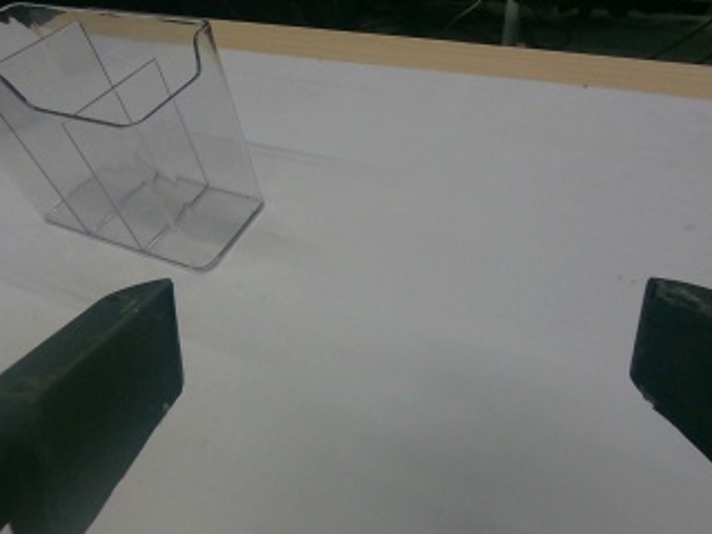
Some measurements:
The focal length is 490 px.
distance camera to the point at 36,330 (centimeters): 23.2
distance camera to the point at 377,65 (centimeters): 37.5
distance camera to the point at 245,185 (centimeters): 25.4
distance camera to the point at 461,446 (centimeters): 17.7
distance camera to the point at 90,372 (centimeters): 6.5
